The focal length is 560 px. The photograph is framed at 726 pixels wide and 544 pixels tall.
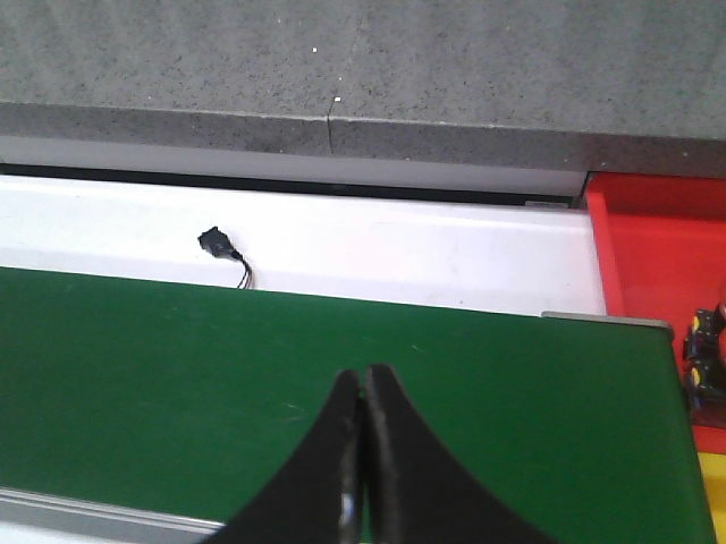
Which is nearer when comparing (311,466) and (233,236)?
(311,466)

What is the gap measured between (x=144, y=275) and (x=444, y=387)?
11.54 inches

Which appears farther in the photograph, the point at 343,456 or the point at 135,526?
the point at 135,526

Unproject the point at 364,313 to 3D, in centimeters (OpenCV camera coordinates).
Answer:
(0.3, 3.5, 36.2)

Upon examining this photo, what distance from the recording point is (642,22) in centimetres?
54.4

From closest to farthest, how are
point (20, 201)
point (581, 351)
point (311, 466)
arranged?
point (311, 466) → point (581, 351) → point (20, 201)

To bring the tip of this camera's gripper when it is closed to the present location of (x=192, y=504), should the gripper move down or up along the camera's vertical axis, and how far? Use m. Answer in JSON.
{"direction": "down", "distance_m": 0.095}

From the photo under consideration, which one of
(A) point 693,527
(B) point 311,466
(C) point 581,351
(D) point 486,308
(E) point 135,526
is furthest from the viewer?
(D) point 486,308

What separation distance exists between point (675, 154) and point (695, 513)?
27.5 centimetres

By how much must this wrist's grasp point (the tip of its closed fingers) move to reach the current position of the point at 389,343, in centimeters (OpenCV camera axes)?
(1.6, 2.1, 23.0)

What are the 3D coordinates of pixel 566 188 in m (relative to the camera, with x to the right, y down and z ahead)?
(0.187, -0.063, 0.506)

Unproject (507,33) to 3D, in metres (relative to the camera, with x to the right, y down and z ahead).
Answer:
(0.143, -0.217, 0.542)

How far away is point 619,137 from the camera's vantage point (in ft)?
1.428

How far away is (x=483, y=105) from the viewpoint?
46.5 cm

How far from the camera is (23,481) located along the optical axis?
305 millimetres

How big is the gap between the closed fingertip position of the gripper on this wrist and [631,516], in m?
0.226

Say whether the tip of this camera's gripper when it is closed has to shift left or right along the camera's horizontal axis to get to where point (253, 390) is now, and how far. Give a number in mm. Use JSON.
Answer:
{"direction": "left", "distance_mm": 66}

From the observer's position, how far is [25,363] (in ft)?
1.167

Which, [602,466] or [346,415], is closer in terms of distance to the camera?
[346,415]

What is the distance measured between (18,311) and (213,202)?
0.206 meters

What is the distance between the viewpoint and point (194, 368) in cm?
34.3

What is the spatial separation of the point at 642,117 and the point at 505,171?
11.3 centimetres

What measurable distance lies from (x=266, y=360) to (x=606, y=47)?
1.380 ft

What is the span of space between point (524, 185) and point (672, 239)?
129 mm

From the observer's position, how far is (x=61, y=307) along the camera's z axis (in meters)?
0.381

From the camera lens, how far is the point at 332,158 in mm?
516

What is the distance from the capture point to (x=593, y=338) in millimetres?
342
